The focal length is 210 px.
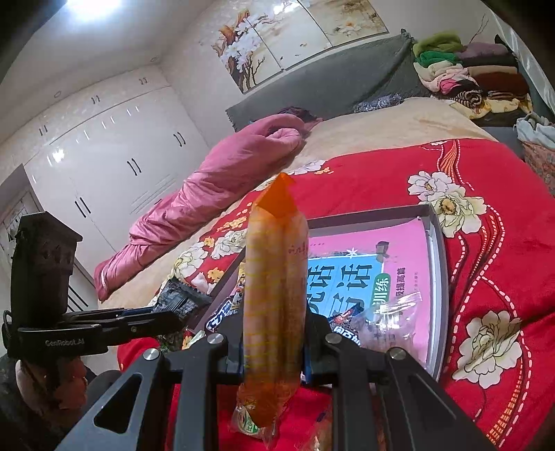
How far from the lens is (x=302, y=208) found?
44.8 cm

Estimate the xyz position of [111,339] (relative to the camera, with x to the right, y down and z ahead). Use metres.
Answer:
(-0.112, 0.066, 0.102)

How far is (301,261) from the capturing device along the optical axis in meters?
0.074

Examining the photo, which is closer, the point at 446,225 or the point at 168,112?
the point at 446,225

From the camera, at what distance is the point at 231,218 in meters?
0.606

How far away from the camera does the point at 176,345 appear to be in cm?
16.5

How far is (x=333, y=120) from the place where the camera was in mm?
1500

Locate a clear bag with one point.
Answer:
[395,316]

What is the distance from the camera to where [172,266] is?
24.76 inches

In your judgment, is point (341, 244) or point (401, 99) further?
point (401, 99)

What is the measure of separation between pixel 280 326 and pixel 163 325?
122 mm

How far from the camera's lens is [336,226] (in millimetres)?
315

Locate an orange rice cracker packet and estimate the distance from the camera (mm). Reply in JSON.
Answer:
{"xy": [274, 312], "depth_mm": 70}

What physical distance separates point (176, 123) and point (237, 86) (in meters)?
1.019

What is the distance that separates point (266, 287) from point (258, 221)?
0.022 metres

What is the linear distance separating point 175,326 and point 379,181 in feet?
1.363

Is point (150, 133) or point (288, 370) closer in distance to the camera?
point (288, 370)

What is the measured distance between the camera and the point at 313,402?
139 millimetres

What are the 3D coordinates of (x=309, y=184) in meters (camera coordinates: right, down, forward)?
(0.087, -0.150, 0.529)
